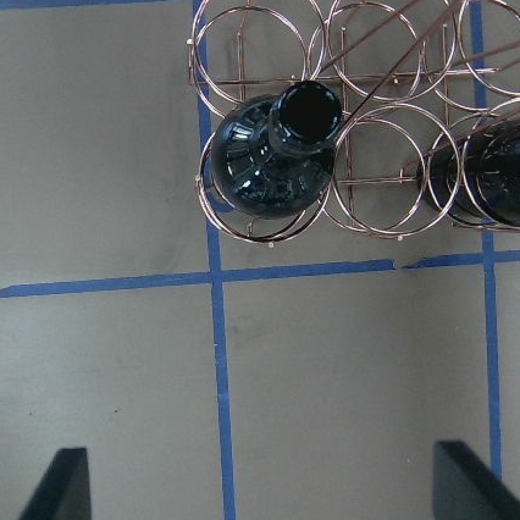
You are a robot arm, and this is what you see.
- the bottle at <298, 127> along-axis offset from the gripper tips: 74 mm.
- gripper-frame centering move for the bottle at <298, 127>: Right 21 mm, then up 101 mm.
